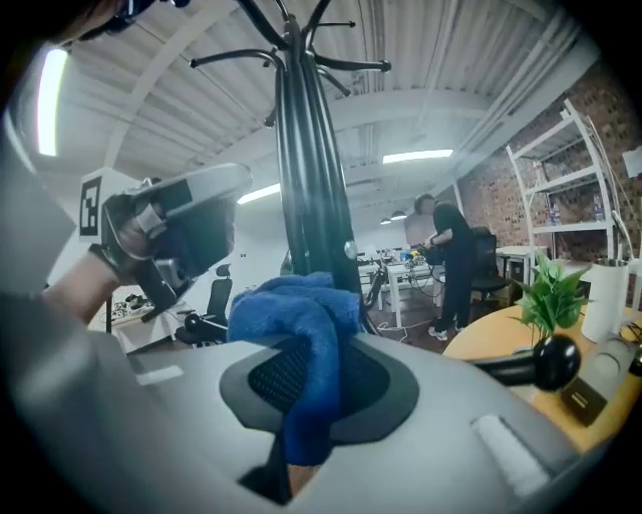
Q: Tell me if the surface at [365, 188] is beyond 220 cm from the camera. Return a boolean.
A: True
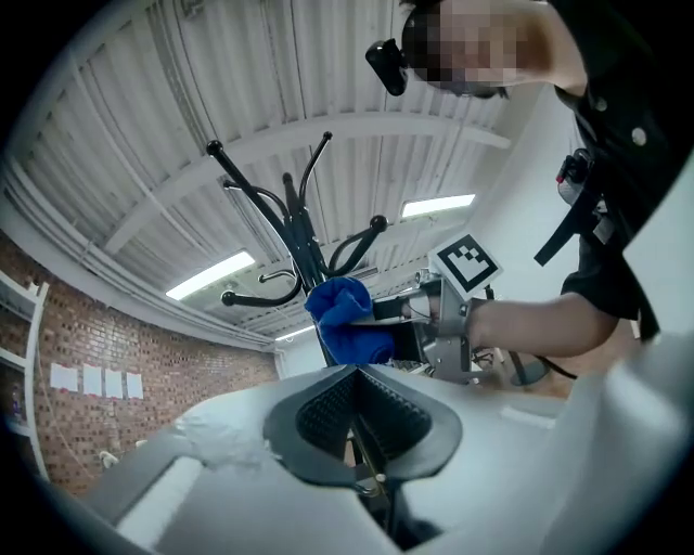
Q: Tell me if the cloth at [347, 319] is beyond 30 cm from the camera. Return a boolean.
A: False
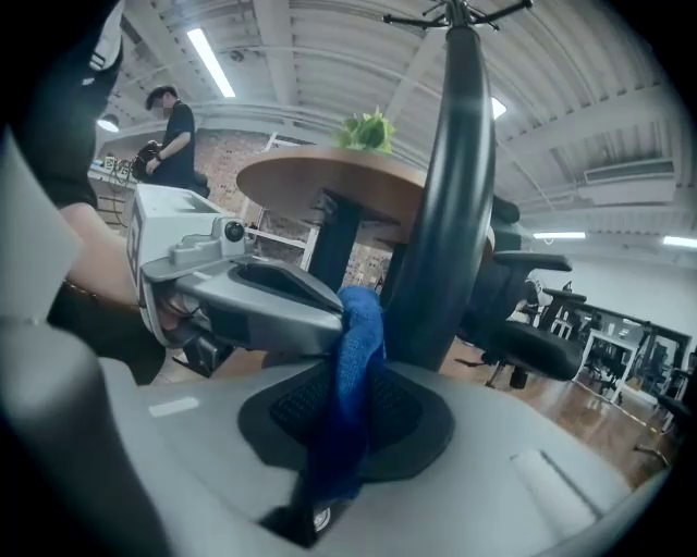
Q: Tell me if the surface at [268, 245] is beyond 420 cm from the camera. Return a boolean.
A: False
